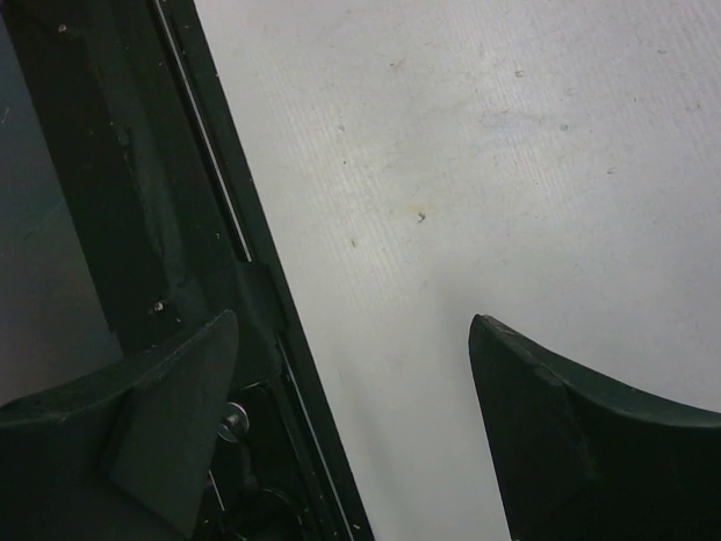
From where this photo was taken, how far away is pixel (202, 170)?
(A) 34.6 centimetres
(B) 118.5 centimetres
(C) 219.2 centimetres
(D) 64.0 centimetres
(A)

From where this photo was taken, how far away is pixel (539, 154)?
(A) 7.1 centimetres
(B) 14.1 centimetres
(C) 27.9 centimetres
(C)

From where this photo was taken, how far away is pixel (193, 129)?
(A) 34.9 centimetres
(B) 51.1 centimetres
(A)

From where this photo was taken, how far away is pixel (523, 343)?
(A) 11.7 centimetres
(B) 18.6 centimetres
(A)

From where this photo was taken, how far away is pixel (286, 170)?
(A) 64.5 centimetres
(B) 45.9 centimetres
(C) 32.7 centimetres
(C)

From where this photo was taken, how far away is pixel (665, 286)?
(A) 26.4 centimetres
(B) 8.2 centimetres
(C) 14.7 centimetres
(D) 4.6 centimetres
(A)

